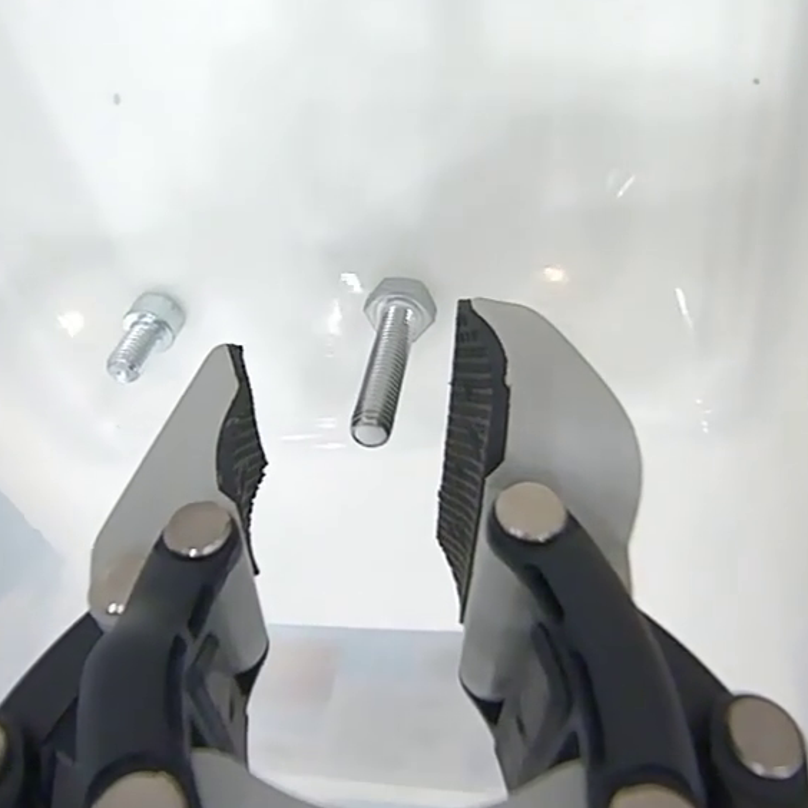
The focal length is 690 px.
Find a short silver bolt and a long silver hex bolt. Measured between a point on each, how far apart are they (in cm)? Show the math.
Short silver bolt: at (142, 335), depth ≈ 15.7 cm
Long silver hex bolt: at (383, 363), depth ≈ 13.9 cm
Offset in the image plane ≈ 5.6 cm
Depth offset = 15.7 − 13.9 = 1.8 cm
Total distance = √(offset in the image plane² + depth offset²) = √(5.6² + 1.8²) = 5.9 cm
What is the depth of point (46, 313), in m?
0.168
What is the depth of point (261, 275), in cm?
15.3
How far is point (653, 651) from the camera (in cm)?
7.3
